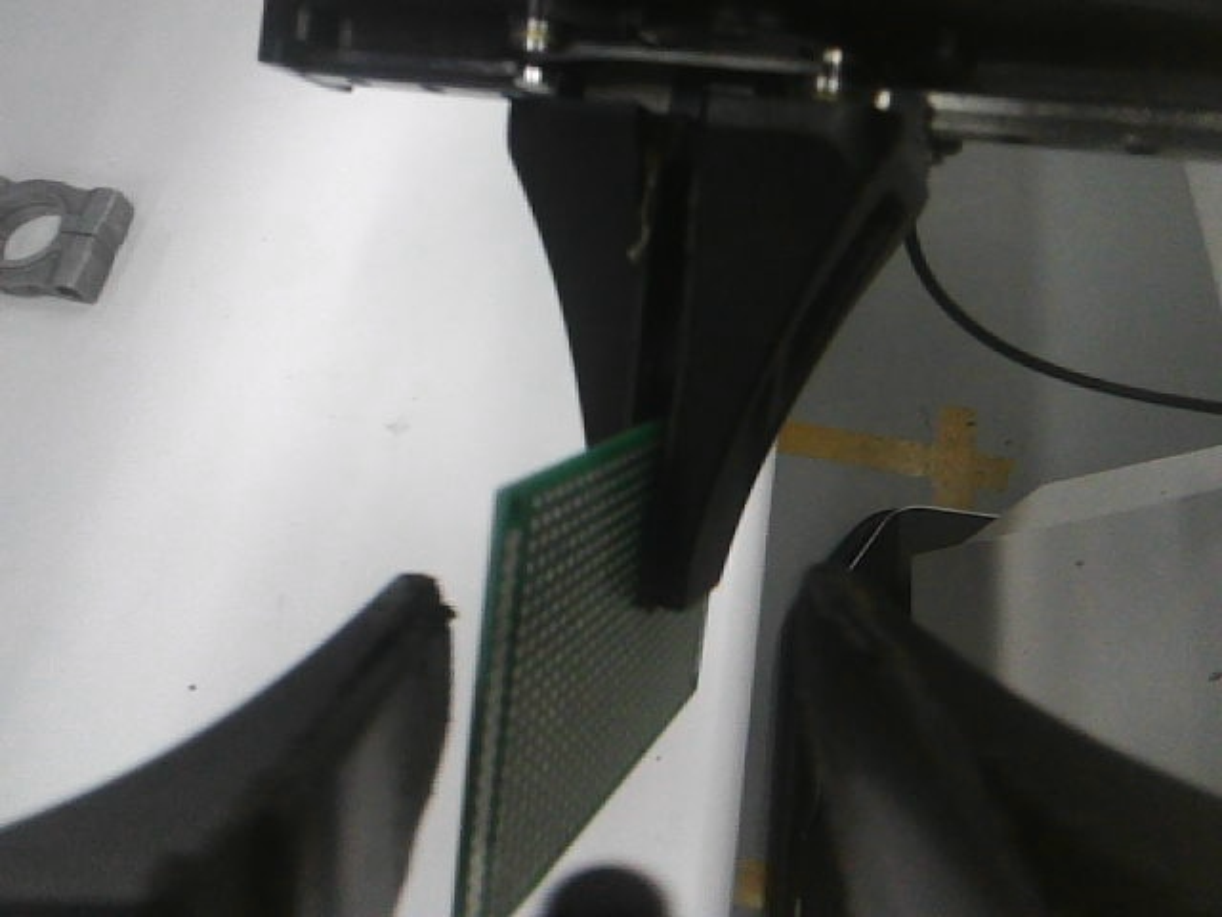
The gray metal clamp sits 29.4 cm from the camera.
